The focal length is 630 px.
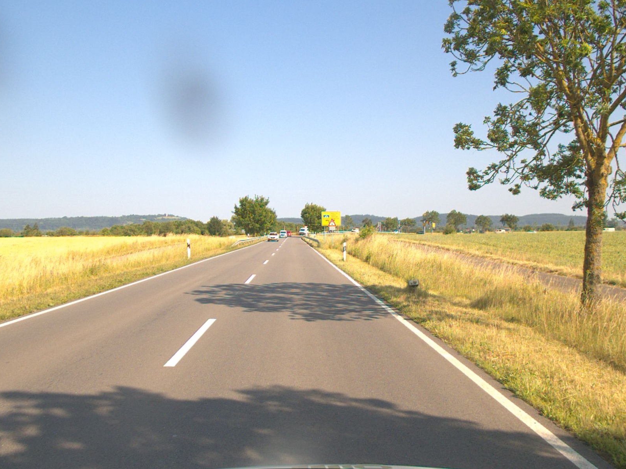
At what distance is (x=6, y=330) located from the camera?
389 inches

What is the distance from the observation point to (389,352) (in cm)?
829

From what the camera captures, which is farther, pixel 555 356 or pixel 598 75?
pixel 598 75

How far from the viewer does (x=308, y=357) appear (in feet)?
26.1

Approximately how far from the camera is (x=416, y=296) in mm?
15262

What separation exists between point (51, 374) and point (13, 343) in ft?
7.52

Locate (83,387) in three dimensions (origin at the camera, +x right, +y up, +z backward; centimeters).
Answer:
(-226, -144, -622)

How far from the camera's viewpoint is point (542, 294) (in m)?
14.4

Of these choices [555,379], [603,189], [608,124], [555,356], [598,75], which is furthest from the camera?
[603,189]

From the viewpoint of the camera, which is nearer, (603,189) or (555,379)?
(555,379)

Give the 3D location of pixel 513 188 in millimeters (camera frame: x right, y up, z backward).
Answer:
(4243, 938, -13432)

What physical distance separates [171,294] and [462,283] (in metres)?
8.45

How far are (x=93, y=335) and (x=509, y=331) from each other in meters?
6.56

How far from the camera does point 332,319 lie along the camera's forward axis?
1145cm

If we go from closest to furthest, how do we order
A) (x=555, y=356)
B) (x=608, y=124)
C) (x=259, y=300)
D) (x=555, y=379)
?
(x=555, y=379) → (x=555, y=356) → (x=608, y=124) → (x=259, y=300)

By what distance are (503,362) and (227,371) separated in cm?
325

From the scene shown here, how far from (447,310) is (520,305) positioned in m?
2.46

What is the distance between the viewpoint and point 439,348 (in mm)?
8507

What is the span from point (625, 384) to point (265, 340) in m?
4.60

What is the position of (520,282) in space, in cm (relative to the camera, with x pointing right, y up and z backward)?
(529, -118, -1619)

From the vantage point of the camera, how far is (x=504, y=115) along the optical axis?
40.3 feet

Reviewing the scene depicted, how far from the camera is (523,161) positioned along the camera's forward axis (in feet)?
43.5

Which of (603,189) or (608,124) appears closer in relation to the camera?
(608,124)
